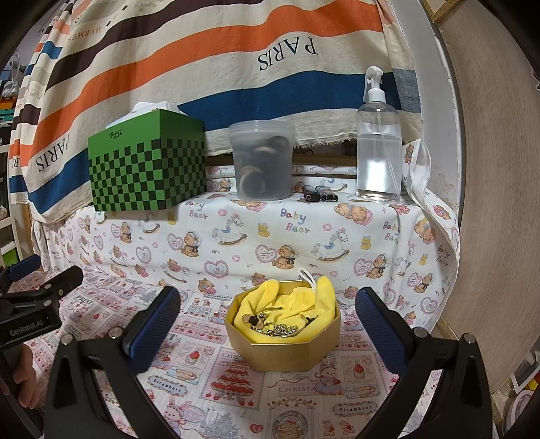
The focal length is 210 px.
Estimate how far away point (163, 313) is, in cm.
8.0
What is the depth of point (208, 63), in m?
0.264
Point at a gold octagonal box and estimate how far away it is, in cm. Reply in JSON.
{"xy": [283, 351], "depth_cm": 15.7}
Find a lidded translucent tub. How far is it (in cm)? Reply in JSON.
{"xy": [261, 160], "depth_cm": 25.2}
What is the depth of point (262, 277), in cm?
28.0
